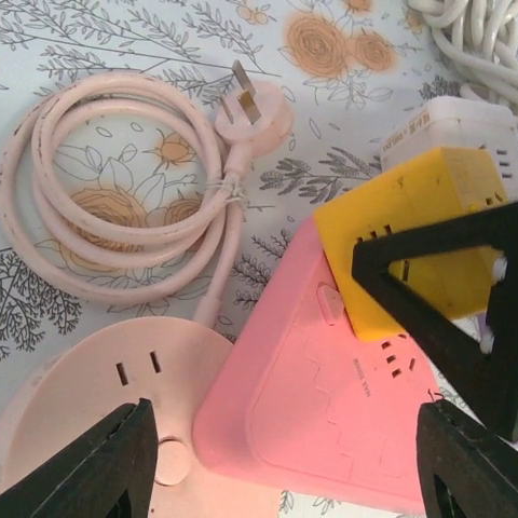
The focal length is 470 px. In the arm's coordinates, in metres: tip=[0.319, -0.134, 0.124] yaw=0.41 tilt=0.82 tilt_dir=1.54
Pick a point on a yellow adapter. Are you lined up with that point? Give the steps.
Yellow adapter: at (441, 186)
Going straight down, the gripper lands at: (201, 414)
Gap right in the image ≈ 0.067 m
Gap up in the image ≈ 0.073 m
Image right, in the arm's axes = (cos(yaw), sin(yaw)) = (cos(0.41), sin(0.41)) = (0.917, 0.399)
Image up, in the arm's axes = (-sin(yaw), cos(yaw)) = (-0.399, 0.917)
Move = gap right · image right + gap up · image up = 0.067 · (0.917, 0.399) + 0.073 · (-0.399, 0.917) = (0.032, 0.094) m
New position = tip + move = (0.319, -0.134) + (0.032, 0.094) = (0.351, -0.040) m
Distance to move = √(0.032² + 0.094²) = 0.099 m
Lined up (within 0.02 m)? 0.099 ≥ 0.02, so no
